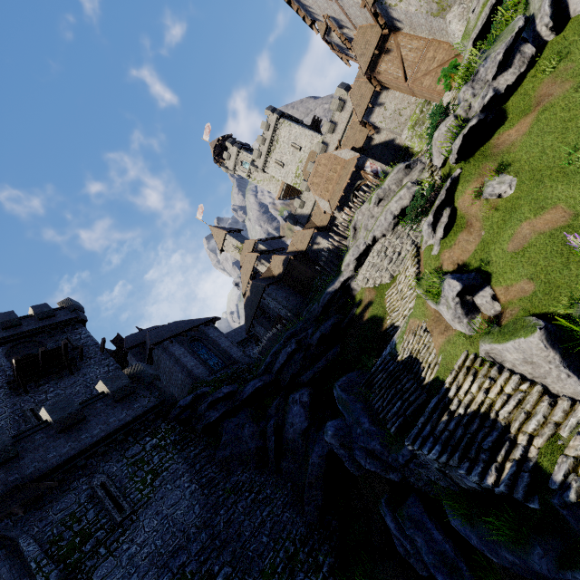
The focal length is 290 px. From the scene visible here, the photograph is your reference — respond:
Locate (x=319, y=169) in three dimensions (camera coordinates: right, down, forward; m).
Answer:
(3.16, -12.98, 31.12)

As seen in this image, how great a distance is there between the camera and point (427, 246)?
14477 mm

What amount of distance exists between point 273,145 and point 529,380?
5688 cm

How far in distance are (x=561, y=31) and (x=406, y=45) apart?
14.4 meters

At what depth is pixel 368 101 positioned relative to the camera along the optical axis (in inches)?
1042

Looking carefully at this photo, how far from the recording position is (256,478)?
17.3 meters

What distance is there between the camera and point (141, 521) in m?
14.3

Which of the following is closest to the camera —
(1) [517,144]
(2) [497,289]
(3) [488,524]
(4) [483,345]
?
(3) [488,524]

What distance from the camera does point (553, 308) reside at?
7.73m

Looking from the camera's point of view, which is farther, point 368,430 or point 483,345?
point 368,430

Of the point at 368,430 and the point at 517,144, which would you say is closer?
the point at 517,144

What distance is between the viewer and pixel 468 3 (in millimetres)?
17125

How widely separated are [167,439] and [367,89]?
3268 cm

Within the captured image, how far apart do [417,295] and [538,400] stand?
6.96 metres

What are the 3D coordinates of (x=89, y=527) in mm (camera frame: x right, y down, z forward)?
(-9301, 11023, 13438)

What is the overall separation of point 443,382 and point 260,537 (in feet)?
40.8

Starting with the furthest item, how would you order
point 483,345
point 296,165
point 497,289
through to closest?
point 296,165
point 497,289
point 483,345

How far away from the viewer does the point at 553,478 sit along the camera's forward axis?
21.4 ft

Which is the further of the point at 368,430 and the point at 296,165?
the point at 296,165

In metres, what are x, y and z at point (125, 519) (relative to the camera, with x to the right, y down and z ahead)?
(-8.00, 11.17, 14.10)

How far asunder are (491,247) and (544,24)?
329 inches

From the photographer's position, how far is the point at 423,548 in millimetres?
10492

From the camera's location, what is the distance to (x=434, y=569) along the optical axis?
9953 millimetres
